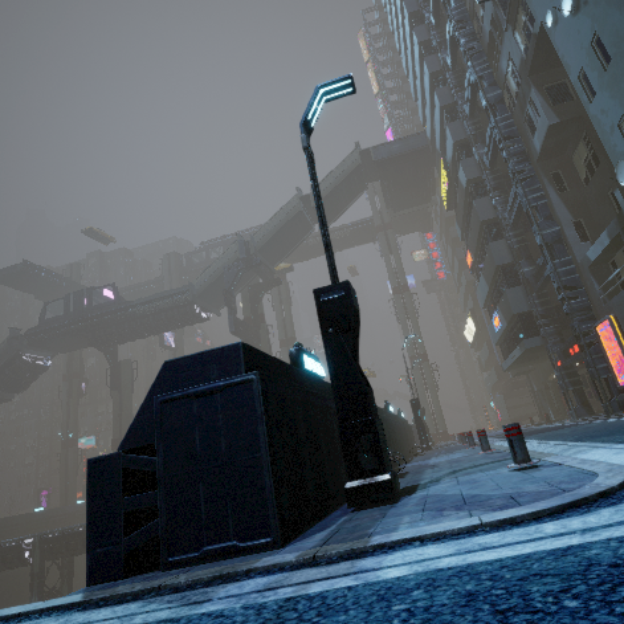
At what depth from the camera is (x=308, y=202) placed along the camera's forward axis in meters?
40.9

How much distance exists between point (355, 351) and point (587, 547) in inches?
179

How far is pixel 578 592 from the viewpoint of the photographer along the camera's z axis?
4.98ft

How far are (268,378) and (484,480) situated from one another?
3.16m

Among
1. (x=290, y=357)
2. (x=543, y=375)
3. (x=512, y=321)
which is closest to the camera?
(x=290, y=357)

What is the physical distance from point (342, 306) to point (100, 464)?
342 centimetres

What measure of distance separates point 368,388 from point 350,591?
3.74 metres

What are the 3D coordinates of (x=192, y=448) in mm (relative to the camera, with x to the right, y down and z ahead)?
(-1163, 1357, 4425)

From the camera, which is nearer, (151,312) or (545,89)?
(545,89)

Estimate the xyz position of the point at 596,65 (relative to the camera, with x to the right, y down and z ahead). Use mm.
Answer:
(10052, -8690, 13747)

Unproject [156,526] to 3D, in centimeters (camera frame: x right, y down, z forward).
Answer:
(-147, 207, 433)

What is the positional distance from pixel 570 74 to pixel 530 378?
84.2 ft

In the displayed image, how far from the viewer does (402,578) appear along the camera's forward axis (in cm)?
222

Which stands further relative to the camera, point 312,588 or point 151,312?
point 151,312

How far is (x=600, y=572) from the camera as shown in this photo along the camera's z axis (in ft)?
5.38

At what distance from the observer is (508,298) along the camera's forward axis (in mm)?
22825

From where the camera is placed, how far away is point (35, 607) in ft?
12.5

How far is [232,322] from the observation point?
38.3 m

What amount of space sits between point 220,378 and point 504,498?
2.99 m

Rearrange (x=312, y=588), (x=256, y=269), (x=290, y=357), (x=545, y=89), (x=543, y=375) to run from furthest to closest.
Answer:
(x=256, y=269)
(x=543, y=375)
(x=545, y=89)
(x=290, y=357)
(x=312, y=588)

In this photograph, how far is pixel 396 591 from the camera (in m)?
2.04

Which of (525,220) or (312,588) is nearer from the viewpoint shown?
(312,588)

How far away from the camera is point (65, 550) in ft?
107
